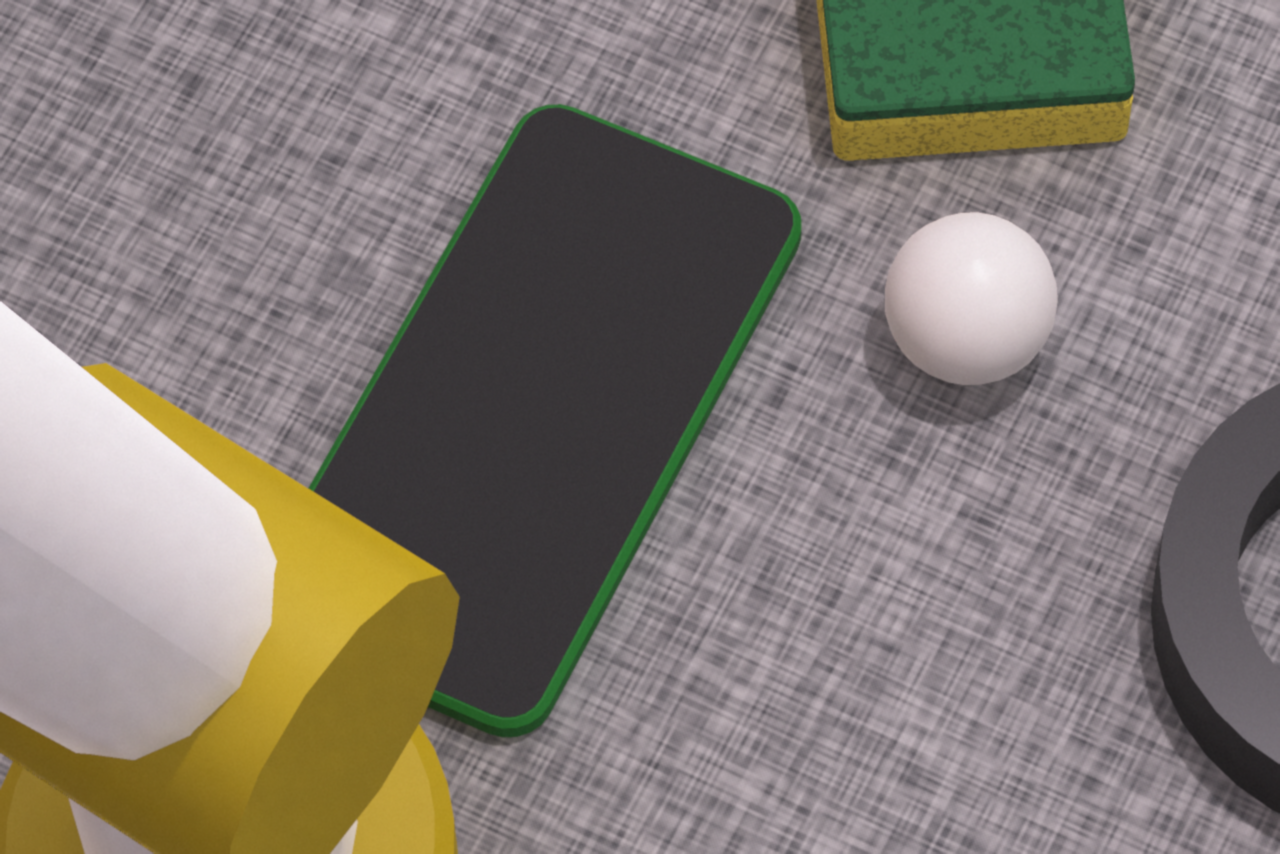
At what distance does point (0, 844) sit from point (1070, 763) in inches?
9.38

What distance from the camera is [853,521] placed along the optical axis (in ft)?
3.633

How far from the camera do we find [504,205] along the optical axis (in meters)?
1.138

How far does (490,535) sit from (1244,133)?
0.210 meters

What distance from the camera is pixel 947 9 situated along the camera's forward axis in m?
1.142

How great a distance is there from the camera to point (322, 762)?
0.930 m

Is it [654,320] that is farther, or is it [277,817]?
[654,320]

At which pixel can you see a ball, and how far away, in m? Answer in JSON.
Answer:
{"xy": [970, 298], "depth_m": 1.091}

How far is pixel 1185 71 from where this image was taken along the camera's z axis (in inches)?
45.78

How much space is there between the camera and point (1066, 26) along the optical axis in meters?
1.140

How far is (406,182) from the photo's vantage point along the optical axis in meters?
1.151

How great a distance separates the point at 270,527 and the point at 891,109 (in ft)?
0.866

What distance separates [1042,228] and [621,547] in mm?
133

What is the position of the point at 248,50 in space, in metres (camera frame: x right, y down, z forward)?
(-0.095, -0.091, 1.169)

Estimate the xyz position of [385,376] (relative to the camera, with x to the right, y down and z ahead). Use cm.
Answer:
(-5.9, -1.2, 111.7)

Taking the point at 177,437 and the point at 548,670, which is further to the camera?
the point at 548,670

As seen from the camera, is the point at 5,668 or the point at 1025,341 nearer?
the point at 5,668

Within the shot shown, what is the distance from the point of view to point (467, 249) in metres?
1.133
